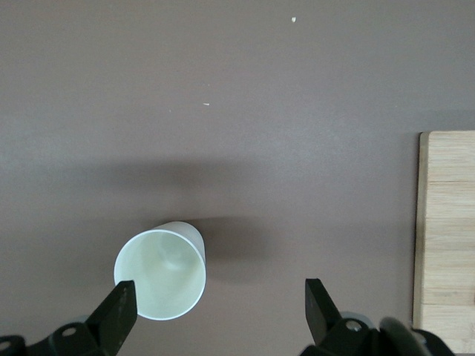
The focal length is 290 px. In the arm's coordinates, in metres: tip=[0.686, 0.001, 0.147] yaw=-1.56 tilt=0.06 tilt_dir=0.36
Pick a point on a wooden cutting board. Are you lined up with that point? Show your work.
Wooden cutting board: at (444, 277)
Going straight down, the gripper lands at: (231, 226)
Gap right in the picture ≈ 0.224 m
Gap up in the picture ≈ -0.054 m
Picture right, in the arm's axes = (cos(yaw), sin(yaw)) = (cos(-1.56), sin(-1.56)) = (0.011, -1.000)
Picture up, in the arm's axes = (-sin(yaw), cos(yaw)) = (1.000, 0.011)
Move = gap right * picture right + gap up * picture up = 0.224 * (0.011, -1.000) + (-0.054) * (1.000, 0.011) = (-0.052, -0.225) m
Goal = tip + move = (0.686, 0.001) + (-0.052, -0.225) = (0.634, -0.224) m
Distance to move = sqrt((-0.052)^2 + (-0.225)^2) = 0.231 m
Lined up (within 0.02 m)? 0.231 >= 0.02, so no
